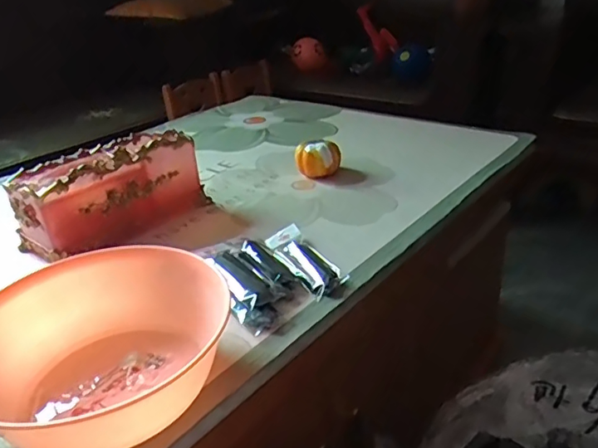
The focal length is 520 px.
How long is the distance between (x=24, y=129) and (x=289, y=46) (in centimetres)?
112.0

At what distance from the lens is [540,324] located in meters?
1.300

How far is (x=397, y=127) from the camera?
112.7cm

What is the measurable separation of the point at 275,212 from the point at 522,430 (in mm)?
477

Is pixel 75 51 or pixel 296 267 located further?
pixel 75 51

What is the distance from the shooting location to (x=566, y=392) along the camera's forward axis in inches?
29.39

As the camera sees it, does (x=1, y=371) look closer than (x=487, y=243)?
Yes

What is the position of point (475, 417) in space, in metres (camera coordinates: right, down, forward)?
(0.254, 0.279, 0.749)

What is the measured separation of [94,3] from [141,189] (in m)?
1.372

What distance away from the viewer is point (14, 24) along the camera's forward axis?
5.817 ft

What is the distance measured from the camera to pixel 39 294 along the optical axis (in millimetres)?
535

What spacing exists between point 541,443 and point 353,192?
451 millimetres

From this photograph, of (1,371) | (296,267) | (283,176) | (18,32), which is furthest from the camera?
(18,32)

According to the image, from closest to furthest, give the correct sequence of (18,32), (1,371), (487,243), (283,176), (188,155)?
(1,371) → (188,155) → (283,176) → (487,243) → (18,32)

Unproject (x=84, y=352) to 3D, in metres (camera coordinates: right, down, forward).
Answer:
(-0.225, 0.135, 0.547)

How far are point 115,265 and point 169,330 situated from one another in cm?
9.1

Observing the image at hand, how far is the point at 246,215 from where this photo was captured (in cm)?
83.1

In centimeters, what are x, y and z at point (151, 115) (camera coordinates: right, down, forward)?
(-56.5, -41.5, 199.5)

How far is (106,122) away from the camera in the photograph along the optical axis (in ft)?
6.411

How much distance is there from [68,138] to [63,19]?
0.418m

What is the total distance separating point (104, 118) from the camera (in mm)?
1950

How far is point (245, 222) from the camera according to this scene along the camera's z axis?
81.0 centimetres

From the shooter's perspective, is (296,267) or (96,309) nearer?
(96,309)
